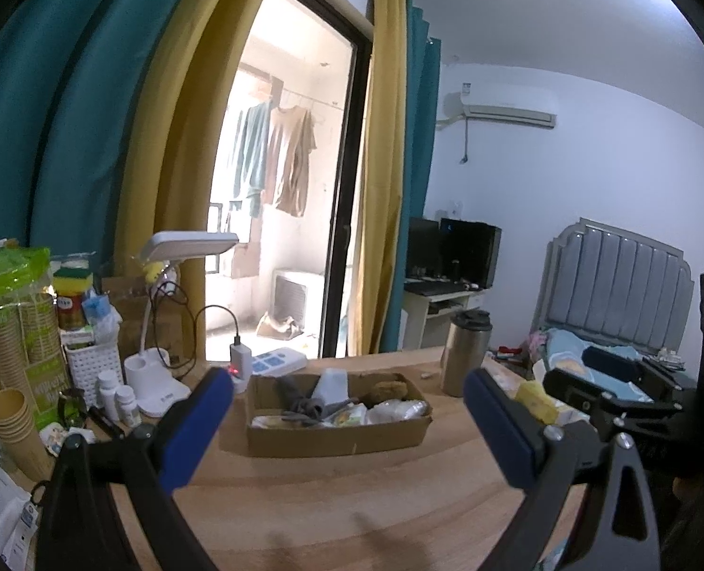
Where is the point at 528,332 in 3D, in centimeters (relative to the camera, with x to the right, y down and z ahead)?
(140.3, 36.6, 197.1)

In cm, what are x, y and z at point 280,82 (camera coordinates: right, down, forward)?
(-48.8, -141.5, 160.8)

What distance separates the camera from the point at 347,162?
1301mm

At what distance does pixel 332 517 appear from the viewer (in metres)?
0.25

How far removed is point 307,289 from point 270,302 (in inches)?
18.52

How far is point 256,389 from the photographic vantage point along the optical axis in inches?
16.68

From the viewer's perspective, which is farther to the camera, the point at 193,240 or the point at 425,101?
the point at 425,101

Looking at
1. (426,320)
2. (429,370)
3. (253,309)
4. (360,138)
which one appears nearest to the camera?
(429,370)

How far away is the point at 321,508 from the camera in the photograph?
0.865 feet

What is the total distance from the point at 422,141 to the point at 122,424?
1.94 meters

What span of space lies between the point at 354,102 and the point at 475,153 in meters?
1.29

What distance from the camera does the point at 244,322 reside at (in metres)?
2.62

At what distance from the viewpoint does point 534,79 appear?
1.57 meters

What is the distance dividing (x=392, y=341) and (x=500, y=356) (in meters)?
1.17

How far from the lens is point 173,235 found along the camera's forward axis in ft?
0.85

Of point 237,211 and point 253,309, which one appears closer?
point 237,211

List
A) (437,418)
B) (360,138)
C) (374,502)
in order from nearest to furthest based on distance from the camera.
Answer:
(374,502) < (437,418) < (360,138)

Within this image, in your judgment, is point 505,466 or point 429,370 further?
point 429,370

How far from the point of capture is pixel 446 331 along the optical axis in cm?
177.0

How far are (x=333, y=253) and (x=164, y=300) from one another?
1.01m

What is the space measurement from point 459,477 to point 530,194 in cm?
219.0

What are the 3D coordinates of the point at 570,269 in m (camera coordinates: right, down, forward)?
(1.625, -0.128, 1.694)

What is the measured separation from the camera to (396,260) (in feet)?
4.19
